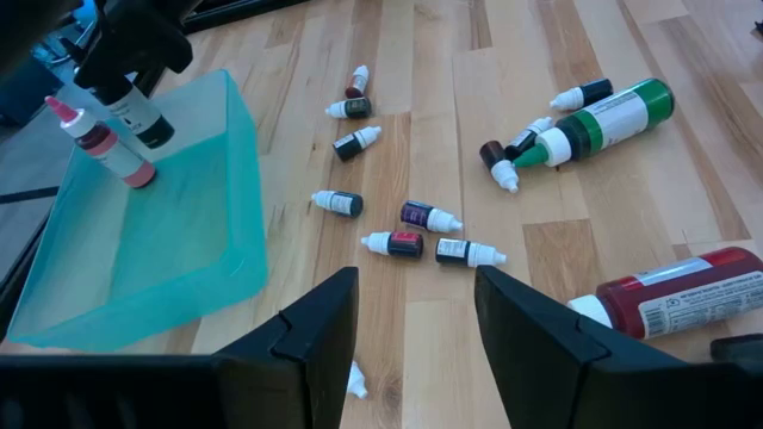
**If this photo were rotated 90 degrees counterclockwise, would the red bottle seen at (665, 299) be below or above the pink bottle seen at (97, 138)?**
above

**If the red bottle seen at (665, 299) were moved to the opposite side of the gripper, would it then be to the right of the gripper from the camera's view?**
no

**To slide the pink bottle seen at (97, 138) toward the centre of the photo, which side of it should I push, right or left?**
left

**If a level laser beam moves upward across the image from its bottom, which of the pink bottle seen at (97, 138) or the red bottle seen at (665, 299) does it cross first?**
the red bottle

